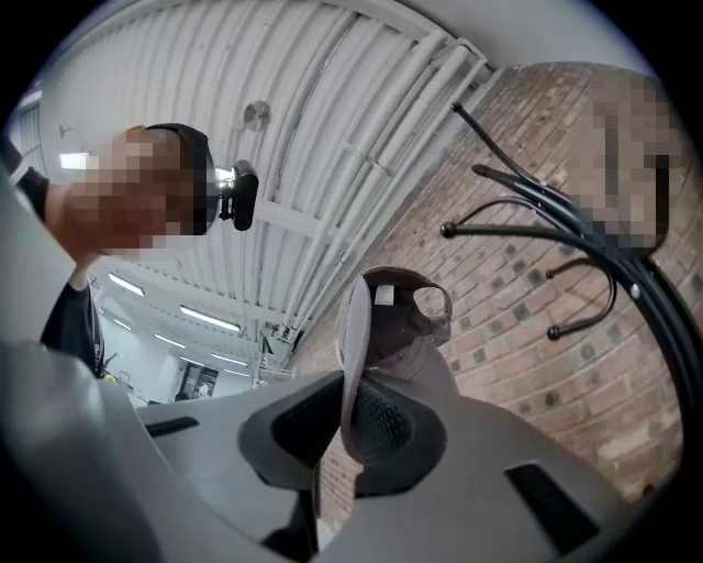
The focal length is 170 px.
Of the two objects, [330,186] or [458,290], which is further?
[330,186]

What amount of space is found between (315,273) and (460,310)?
5.040 ft

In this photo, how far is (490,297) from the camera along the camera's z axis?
440mm

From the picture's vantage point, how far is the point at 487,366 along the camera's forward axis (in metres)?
0.378

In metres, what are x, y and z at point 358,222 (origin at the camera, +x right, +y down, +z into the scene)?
(0.076, -0.503, 1.307)

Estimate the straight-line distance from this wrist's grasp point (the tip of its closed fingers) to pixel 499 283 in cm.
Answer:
58.0

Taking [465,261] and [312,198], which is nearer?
[465,261]

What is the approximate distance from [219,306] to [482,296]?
373.3 centimetres

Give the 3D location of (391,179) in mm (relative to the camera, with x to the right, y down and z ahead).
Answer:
(301, -744, 1051)

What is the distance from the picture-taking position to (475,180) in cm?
58.6

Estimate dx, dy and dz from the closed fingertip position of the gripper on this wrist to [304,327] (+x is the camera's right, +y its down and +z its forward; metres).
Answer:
(-0.741, 0.669, 2.588)

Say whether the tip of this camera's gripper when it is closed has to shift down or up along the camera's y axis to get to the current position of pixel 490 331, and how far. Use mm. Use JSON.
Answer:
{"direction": "down", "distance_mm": 91}

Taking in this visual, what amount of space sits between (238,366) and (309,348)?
10.639 ft

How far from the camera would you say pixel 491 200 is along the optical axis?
498 millimetres

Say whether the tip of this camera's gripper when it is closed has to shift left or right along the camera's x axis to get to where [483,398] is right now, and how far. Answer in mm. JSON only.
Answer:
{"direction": "right", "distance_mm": 398}

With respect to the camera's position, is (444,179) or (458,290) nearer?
(458,290)

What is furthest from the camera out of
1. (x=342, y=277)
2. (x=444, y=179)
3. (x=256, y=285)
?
(x=256, y=285)

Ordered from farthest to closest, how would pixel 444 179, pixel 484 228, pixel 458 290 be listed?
pixel 444 179, pixel 458 290, pixel 484 228

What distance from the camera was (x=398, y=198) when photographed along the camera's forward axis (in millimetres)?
1157

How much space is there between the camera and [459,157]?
2.289ft

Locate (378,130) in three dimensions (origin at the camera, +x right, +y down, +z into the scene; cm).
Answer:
(17.6, -93.1, 78.5)

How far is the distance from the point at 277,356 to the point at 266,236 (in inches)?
110.41

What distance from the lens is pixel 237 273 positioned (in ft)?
7.421

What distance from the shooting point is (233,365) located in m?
3.827

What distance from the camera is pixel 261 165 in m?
1.236

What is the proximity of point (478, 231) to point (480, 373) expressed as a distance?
45.9 cm

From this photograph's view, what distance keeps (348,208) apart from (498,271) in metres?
1.187
